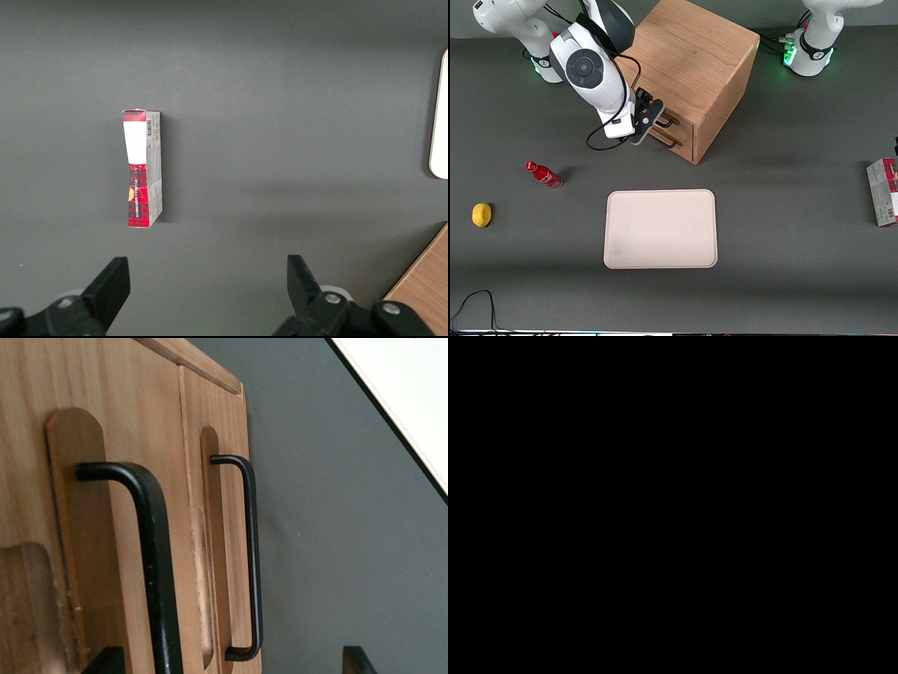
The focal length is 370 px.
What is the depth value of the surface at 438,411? Roughly 34.3 cm from the viewpoint.
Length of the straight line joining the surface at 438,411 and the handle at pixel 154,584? Straight line: 32.8 cm.
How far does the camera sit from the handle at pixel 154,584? Depth: 14.5 cm.
